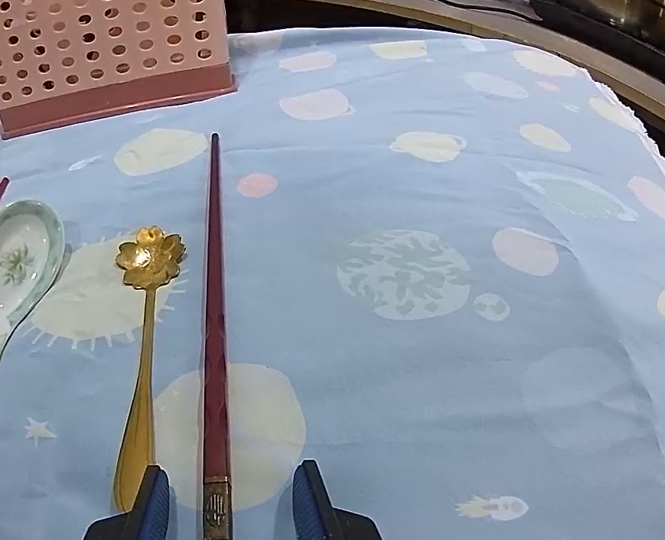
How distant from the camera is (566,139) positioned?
0.917 ft

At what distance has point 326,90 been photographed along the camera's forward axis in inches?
12.23

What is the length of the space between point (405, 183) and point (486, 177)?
0.150ft

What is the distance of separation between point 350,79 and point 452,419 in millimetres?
266

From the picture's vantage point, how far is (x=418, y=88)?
0.32m

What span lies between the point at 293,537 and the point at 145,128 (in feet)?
0.85

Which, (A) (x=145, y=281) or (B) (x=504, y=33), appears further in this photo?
(B) (x=504, y=33)

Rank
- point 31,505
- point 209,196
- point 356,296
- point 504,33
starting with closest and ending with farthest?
point 31,505 → point 356,296 → point 209,196 → point 504,33

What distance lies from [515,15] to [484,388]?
0.75 meters

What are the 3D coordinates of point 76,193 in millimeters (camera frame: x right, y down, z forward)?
(-132, -46, 225)

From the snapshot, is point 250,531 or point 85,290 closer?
point 250,531

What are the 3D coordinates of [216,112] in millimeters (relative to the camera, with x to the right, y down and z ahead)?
(-70, -104, 292)

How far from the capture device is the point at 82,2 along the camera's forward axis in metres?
0.26

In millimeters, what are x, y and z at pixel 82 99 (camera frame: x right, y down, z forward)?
(-171, -133, 296)

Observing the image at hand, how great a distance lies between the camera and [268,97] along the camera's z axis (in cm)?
30.5

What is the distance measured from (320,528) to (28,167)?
282 millimetres

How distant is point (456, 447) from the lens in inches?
5.02

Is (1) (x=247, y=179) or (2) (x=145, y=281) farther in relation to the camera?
(1) (x=247, y=179)

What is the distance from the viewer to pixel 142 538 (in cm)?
7.3

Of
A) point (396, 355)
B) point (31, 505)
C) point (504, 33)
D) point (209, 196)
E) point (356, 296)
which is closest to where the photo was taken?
point (31, 505)

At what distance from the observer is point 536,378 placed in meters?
0.14

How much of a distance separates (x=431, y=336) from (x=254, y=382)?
2.42 inches

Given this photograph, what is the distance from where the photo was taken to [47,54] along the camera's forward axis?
269mm
